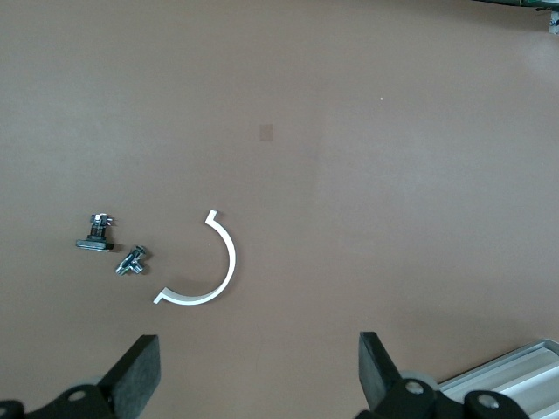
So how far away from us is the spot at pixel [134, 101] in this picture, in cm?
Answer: 59.2
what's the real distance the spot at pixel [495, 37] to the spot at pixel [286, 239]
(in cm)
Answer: 52.4
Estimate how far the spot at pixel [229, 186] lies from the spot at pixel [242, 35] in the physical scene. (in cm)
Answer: 26.6
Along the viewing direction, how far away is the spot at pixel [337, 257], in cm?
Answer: 62.0
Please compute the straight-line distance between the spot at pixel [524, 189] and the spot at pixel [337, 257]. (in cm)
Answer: 36.9
